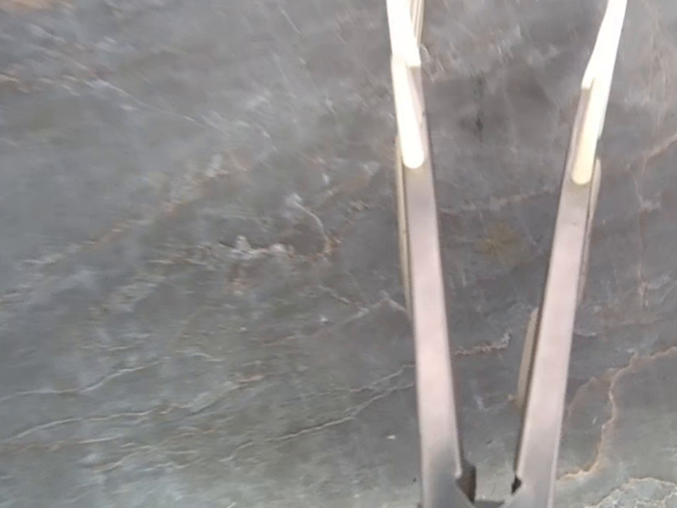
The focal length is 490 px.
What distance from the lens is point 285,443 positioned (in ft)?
0.64

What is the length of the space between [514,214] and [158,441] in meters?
0.16

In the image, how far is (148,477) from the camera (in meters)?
0.20

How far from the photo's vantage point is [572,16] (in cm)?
21.7

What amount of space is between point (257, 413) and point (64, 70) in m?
0.14

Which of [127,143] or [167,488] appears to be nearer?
[167,488]

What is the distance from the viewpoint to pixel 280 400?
19.8 centimetres

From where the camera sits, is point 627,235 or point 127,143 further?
point 127,143

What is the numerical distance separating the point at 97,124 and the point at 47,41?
0.04 m

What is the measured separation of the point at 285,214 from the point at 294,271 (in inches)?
0.86

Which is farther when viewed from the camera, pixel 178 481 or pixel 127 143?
pixel 127 143

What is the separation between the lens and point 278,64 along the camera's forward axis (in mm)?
222

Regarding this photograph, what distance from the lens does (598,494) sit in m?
0.18

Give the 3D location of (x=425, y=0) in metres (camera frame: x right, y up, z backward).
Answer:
(0.041, 0.108, -0.224)

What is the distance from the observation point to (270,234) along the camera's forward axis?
210 mm

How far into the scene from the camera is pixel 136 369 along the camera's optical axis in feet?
0.67

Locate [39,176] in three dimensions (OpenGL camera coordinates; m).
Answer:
(-0.104, 0.026, -0.221)

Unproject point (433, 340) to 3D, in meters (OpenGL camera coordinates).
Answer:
(0.017, -0.014, -0.083)

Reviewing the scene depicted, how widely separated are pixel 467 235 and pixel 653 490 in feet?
0.42

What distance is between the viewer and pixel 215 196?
21.5 cm

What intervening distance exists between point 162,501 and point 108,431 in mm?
30
